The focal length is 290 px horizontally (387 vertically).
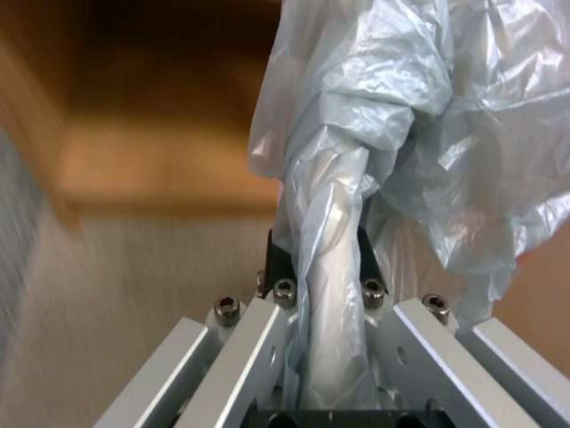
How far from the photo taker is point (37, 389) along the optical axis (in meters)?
0.297

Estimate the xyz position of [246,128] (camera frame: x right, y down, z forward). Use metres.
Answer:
(-0.056, -0.091, 0.410)

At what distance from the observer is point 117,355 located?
325 millimetres

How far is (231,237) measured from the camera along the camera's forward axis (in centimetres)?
40.2

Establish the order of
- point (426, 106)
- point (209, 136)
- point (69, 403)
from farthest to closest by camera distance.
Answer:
point (209, 136) → point (69, 403) → point (426, 106)

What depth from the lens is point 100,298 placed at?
0.341 meters

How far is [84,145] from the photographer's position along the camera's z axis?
0.334 meters

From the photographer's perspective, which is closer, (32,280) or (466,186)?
(466,186)

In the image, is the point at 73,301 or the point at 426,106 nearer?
the point at 426,106

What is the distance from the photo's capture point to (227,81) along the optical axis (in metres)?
0.433

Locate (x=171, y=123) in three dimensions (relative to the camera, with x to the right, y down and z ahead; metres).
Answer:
(-0.150, -0.089, 0.378)

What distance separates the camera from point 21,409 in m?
0.288

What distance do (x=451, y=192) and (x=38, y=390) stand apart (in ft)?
1.310

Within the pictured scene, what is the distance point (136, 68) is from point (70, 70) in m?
0.077

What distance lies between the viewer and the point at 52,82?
30.2 centimetres

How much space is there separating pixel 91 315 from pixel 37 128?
0.161m

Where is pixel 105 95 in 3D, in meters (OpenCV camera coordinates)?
(-0.231, -0.114, 0.366)

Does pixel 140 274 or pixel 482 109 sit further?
pixel 140 274

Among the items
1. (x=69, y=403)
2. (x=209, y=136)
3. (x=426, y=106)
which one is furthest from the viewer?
(x=209, y=136)

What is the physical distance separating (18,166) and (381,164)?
1.532 ft

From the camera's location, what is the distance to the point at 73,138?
1.094 feet

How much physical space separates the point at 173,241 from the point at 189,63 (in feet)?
0.651

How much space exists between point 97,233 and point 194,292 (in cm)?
13.6
